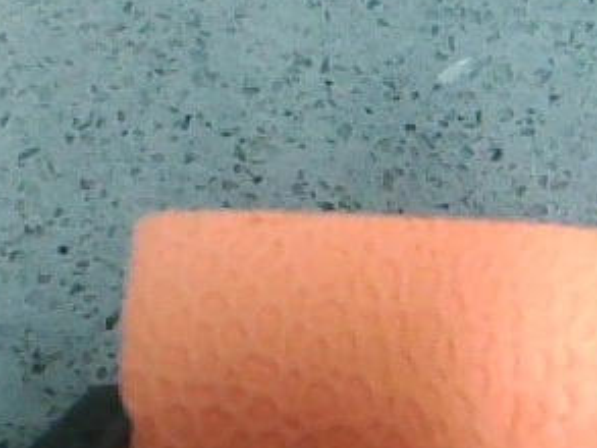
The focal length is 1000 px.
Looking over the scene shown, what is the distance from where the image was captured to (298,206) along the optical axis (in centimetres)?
18.5

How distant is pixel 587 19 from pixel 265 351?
4.48 inches

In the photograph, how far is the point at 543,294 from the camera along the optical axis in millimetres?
109

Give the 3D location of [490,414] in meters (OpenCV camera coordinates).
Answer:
(0.020, 0.020, 0.104)

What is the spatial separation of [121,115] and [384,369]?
10.6 cm

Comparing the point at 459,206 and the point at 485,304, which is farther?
the point at 459,206

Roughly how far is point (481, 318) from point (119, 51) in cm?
11.8

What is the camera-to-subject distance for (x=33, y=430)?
0.578 ft

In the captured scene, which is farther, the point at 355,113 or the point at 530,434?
the point at 355,113

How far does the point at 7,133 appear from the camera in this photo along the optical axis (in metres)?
0.199

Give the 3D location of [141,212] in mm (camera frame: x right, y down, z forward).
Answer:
(-29, -2, 189)

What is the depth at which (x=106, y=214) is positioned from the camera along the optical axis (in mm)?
190

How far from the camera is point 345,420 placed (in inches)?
4.18

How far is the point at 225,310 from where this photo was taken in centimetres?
11.3

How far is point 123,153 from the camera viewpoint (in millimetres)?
194

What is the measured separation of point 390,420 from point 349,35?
10.8cm

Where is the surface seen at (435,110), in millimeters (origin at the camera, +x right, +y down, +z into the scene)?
(26, -21, 188)

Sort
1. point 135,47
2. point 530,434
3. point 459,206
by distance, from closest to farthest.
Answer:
point 530,434 → point 459,206 → point 135,47

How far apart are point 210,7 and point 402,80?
0.043 metres

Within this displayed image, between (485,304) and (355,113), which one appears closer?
(485,304)

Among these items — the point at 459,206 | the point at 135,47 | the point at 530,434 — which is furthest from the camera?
the point at 135,47

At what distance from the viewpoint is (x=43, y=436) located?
0.104 meters
